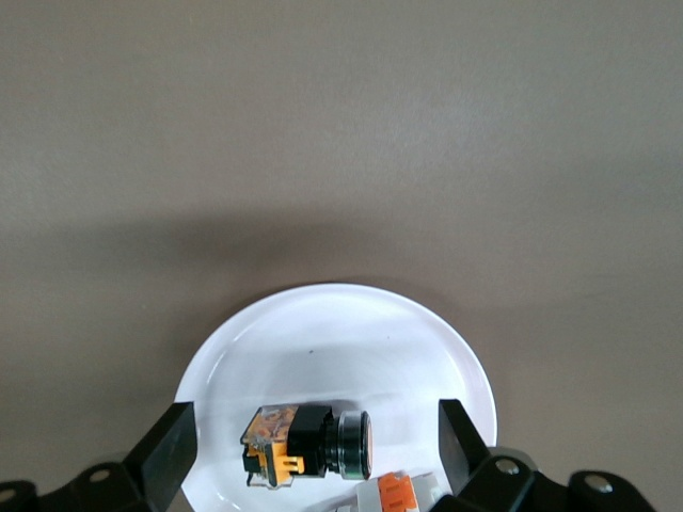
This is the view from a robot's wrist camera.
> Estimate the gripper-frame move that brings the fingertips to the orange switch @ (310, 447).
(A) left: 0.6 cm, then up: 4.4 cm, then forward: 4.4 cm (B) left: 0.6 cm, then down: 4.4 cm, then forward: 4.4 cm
B
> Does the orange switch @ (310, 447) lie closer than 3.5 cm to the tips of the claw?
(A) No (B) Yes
A
